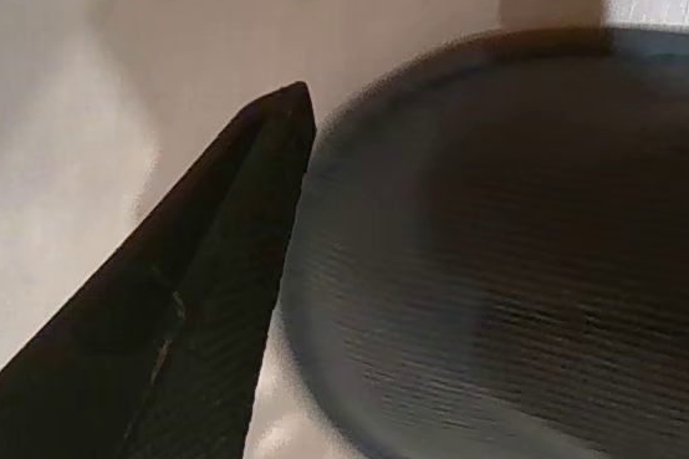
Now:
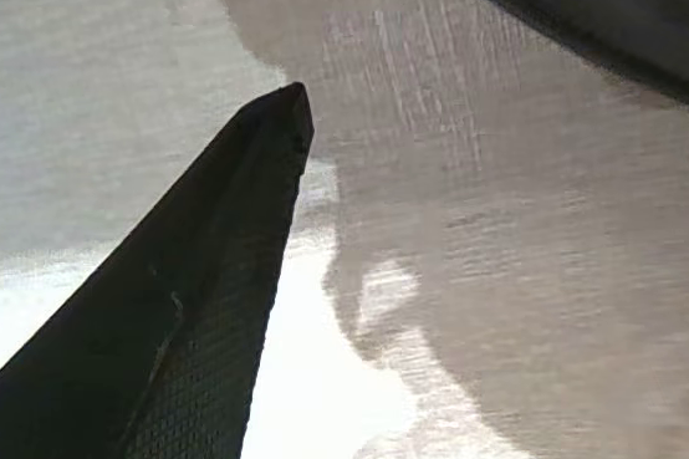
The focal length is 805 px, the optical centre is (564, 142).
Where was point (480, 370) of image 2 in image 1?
out of view
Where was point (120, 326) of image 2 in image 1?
on the gripper
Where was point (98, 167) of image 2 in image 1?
out of view
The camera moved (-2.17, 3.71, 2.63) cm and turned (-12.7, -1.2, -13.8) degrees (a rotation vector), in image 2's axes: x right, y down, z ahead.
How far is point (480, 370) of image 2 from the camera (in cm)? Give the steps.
In image 1: out of view, so can't triangulate
Depth by eye: about 19.0 cm
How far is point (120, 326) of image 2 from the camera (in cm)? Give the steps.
In image 1: it moves with the camera, so can't triangulate
Depth by eye: about 7.8 cm
